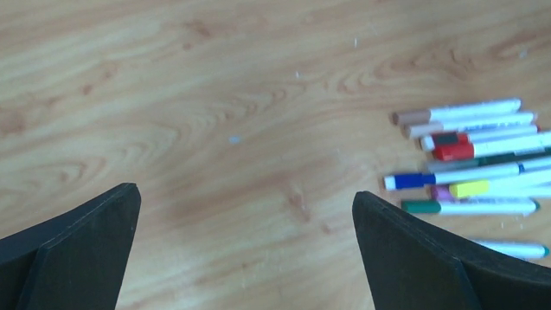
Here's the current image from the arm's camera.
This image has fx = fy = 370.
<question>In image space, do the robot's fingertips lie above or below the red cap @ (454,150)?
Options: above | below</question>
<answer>below</answer>
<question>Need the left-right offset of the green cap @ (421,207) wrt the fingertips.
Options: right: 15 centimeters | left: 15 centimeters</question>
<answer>right: 15 centimeters</answer>
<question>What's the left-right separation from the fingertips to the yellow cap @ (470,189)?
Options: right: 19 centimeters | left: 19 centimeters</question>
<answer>right: 19 centimeters</answer>
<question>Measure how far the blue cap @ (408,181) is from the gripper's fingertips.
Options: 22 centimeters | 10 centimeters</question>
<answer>22 centimeters</answer>
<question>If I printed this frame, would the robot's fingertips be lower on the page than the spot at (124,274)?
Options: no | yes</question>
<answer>no</answer>
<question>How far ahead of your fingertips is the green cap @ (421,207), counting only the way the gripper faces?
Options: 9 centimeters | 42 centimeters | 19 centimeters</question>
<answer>9 centimeters</answer>
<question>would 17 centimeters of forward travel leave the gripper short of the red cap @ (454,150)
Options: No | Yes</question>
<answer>No</answer>
